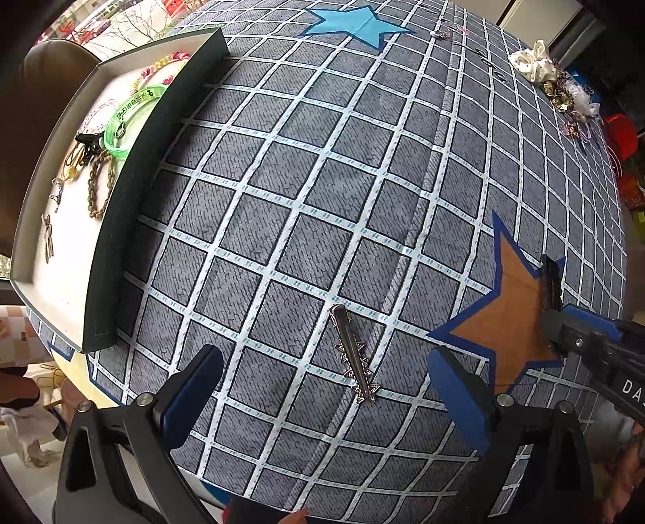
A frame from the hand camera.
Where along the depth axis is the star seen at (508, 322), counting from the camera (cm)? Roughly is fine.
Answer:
Close to 15 cm.
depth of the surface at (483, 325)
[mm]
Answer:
Close to 145 mm.
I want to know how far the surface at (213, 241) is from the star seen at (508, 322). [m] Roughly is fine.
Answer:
Roughly 0.21 m in a straight line.
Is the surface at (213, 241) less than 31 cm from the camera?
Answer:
yep
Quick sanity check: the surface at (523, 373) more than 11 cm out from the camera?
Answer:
yep
